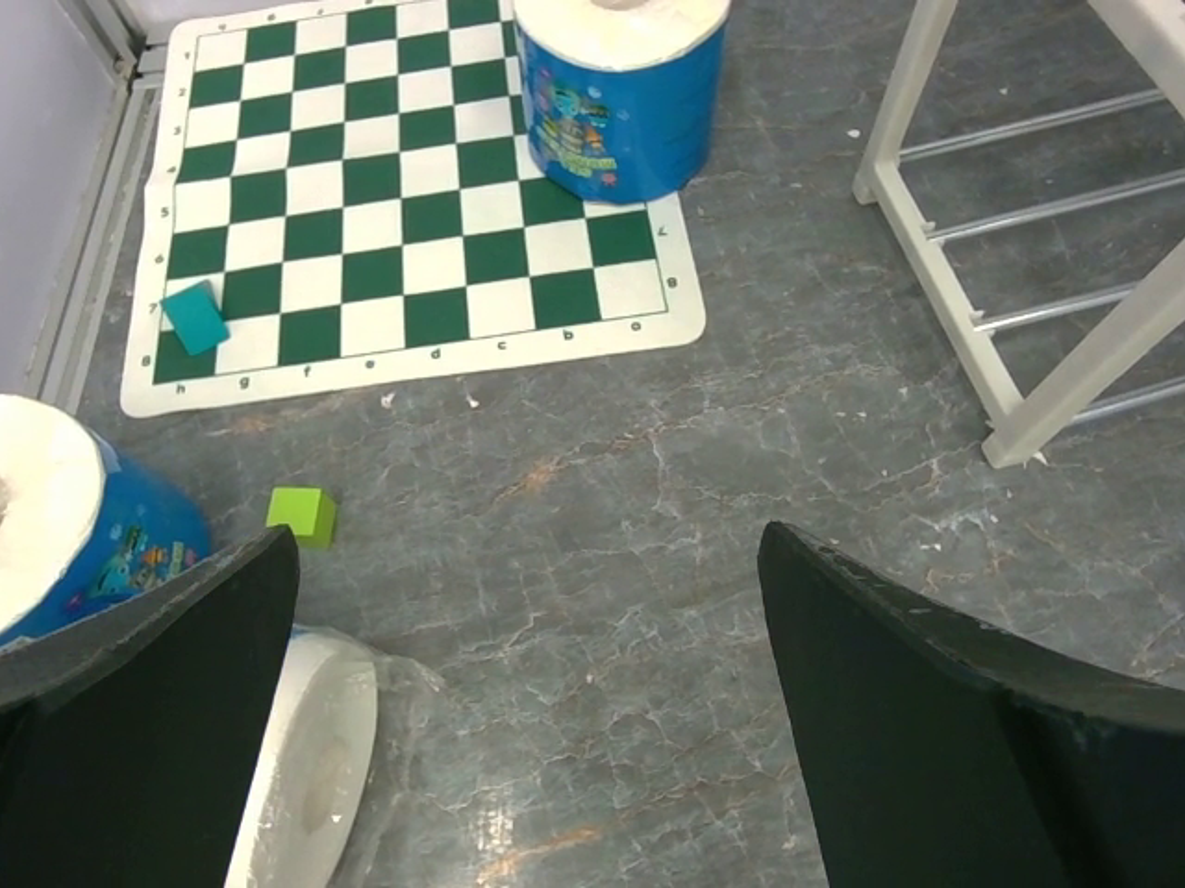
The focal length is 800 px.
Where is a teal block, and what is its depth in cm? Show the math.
Position in the image: (193, 319)
Endpoints: (183, 289), (209, 353)
Apparent span = √((209 − 183)² + (353 − 289)²) = 69 px
True span ≈ 3.8 cm
Distance = focal length × true span ÷ apparent span = 800 × 3.8 ÷ 69 = 44.1 cm
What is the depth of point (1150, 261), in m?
0.430
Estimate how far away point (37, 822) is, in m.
0.070
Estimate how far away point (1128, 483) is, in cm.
38.0
